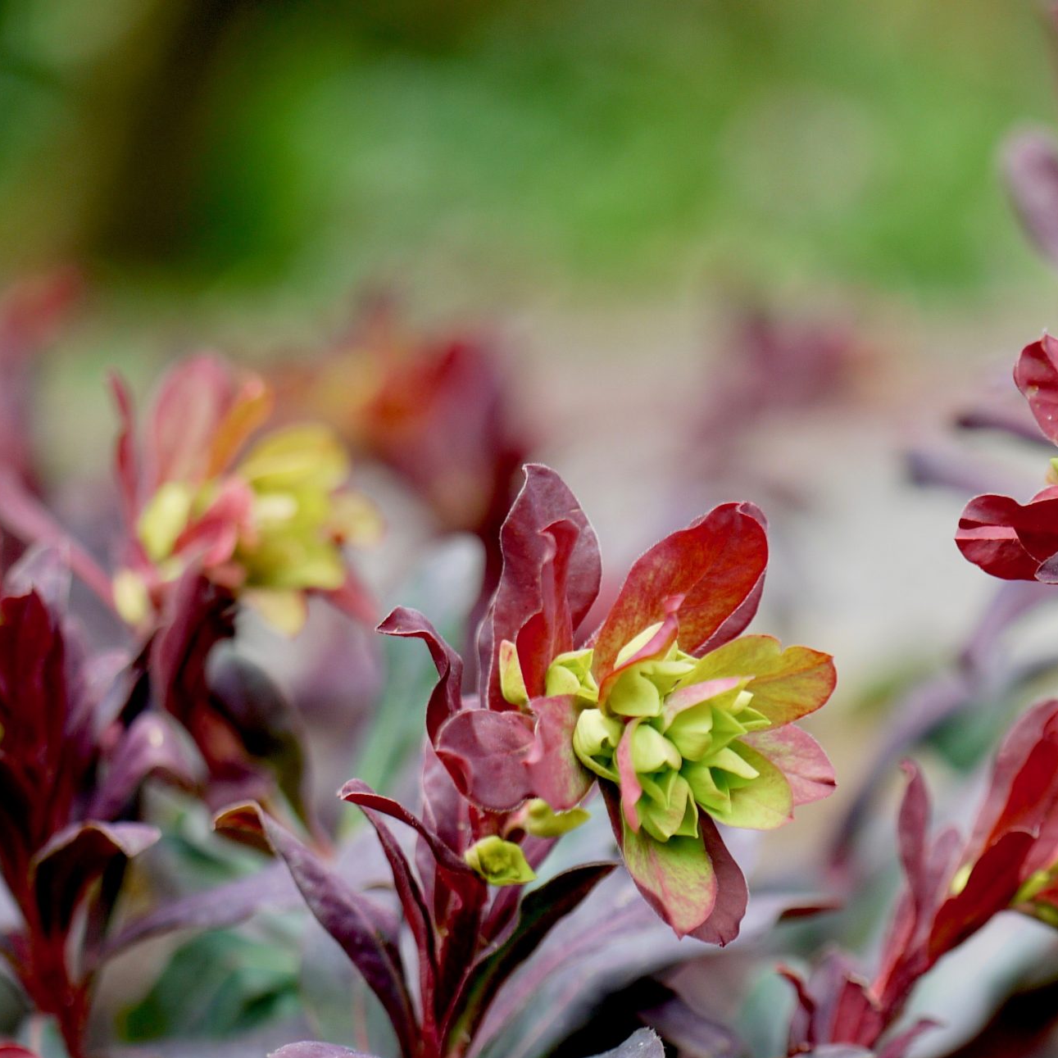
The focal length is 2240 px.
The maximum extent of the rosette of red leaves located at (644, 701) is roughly 0.060 m.
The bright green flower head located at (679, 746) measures 0.027 m across.
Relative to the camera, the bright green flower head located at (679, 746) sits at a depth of 0.277 m.
